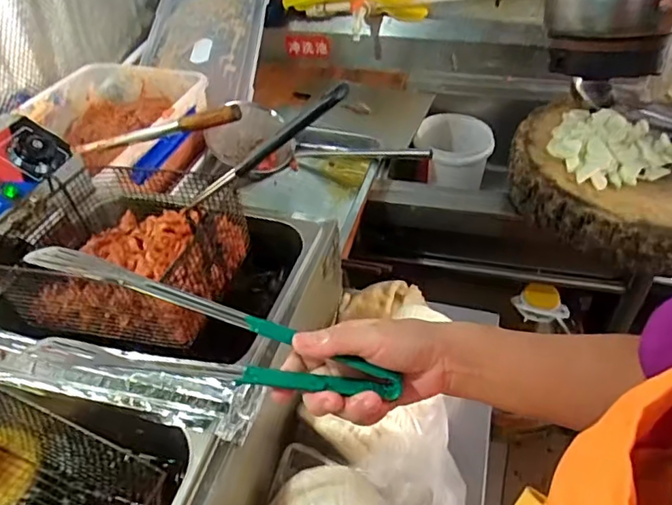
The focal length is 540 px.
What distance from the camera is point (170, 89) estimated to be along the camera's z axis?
1.16 metres

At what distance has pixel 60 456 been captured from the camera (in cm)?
53.6

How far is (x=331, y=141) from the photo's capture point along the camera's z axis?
111.0cm

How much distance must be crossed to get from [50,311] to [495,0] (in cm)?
124.7

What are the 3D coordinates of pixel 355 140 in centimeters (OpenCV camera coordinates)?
(4.1, -22.8, 112.0)

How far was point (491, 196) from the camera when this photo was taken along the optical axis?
106.3cm

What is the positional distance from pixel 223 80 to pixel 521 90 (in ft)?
2.50

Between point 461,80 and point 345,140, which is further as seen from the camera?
point 461,80

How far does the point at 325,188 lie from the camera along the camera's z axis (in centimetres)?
112.2

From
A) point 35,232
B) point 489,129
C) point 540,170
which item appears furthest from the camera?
point 489,129

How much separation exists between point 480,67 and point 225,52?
653mm

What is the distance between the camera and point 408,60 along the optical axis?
1.47 metres

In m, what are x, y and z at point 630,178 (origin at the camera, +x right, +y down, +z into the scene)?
(0.519, -0.131, 0.937)

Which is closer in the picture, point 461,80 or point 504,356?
point 504,356

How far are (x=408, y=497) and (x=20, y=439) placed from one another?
0.40m

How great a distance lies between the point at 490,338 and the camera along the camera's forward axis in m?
0.42

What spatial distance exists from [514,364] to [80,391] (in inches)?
15.42

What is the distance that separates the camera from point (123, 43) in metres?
1.34

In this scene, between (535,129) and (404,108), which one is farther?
(404,108)

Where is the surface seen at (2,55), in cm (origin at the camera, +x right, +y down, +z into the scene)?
(-60.5, -35.7, 103.2)

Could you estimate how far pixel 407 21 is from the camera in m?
1.41

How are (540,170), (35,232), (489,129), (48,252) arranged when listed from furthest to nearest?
(489,129), (540,170), (35,232), (48,252)

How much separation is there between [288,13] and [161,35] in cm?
32.0
